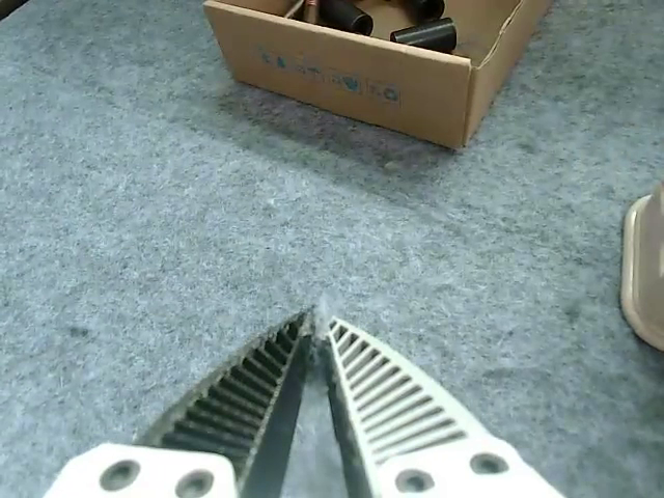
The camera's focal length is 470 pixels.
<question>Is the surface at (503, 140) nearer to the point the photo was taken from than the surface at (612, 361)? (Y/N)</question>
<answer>N</answer>
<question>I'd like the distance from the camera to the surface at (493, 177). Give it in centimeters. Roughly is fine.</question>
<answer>22 cm</answer>
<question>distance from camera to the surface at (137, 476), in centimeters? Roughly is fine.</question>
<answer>7 cm</answer>
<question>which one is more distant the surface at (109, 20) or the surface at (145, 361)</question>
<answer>the surface at (109, 20)</answer>
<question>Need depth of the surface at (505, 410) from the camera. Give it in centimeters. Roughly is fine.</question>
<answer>17 cm</answer>
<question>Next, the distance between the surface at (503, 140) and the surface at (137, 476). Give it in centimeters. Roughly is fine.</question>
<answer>22 cm</answer>
